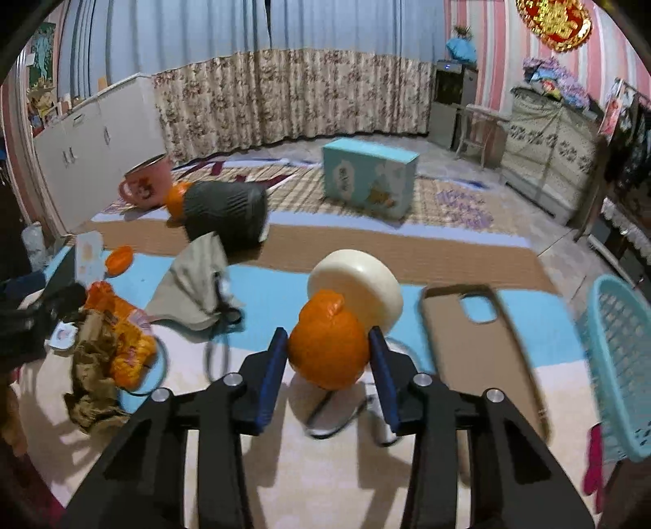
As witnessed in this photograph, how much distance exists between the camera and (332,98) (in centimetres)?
202.9

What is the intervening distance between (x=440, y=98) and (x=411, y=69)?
446 millimetres

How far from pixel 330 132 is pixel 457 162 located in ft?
4.198

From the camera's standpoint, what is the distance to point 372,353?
0.334 feet

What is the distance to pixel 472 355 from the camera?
0.144 metres

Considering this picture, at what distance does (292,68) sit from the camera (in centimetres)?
169.8

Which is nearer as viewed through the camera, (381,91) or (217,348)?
(217,348)

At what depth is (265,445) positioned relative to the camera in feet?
0.356

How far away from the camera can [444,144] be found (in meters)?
2.270

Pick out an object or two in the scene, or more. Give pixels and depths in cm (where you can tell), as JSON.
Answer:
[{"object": "phone case", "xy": [480, 338], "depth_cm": 15.4}, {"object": "light blue basket", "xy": [619, 366]}, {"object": "white round fan", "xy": [358, 285], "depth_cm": 12.1}, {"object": "orange peel ball", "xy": [328, 350], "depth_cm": 9.7}]

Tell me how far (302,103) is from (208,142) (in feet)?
3.078

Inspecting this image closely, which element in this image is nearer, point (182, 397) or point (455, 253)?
point (182, 397)

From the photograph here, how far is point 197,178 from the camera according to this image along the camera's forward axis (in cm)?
38.5

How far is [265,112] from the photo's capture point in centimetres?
188.1

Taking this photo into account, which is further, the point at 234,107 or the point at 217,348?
the point at 234,107

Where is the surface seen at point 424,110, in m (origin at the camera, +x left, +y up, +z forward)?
(-1.127, 1.805, 2.308)

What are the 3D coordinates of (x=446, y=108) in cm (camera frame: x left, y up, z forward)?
(-126.8, 167.7, 203.4)

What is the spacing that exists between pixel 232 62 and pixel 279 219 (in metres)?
2.151
